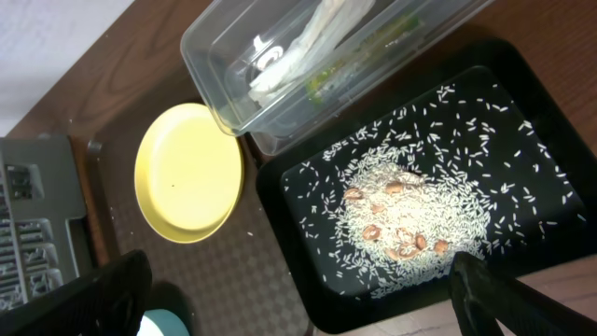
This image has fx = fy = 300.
In this image, the depth of the point at (323, 70) is roughly 287 mm.
Along the camera's viewing axis, the point at (555, 211) is 252 mm out.
In this image, the depth of the point at (129, 84) is roughly 491 mm.
